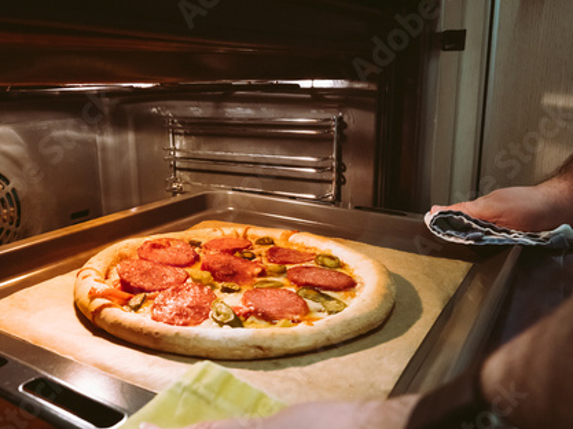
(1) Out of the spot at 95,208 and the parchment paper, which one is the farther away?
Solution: spot at 95,208
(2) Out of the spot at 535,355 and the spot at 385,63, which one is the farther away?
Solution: spot at 385,63
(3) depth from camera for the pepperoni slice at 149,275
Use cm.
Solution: 70.5
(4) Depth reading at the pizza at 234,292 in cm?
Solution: 70.0
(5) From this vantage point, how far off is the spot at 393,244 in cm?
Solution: 80.4
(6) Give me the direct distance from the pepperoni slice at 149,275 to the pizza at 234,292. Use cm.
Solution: 7.7
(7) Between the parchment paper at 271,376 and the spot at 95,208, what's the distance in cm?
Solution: 48.8
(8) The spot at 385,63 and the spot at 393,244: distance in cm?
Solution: 18.3
